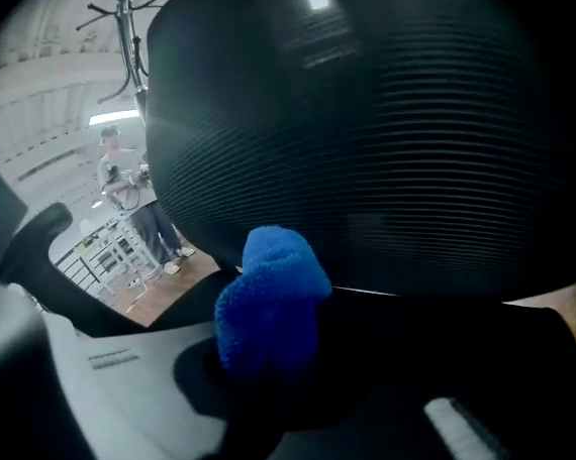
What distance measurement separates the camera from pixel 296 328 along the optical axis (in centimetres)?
6.5

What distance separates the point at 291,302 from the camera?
65mm

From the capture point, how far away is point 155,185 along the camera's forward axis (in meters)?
0.139

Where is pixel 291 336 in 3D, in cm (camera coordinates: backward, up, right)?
(-6.3, -5.1, 0.2)

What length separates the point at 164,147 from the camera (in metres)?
0.106

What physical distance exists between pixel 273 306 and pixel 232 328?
20 mm

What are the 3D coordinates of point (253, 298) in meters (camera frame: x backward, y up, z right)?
(-0.060, -0.029, -0.015)

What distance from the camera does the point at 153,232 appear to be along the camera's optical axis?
54.07 inches

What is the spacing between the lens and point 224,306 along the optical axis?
5.7 centimetres

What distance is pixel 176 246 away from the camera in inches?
63.85

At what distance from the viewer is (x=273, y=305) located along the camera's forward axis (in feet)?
0.204

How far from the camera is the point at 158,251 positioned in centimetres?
148.7

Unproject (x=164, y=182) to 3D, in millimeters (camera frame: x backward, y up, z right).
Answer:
(-129, 53, -129)
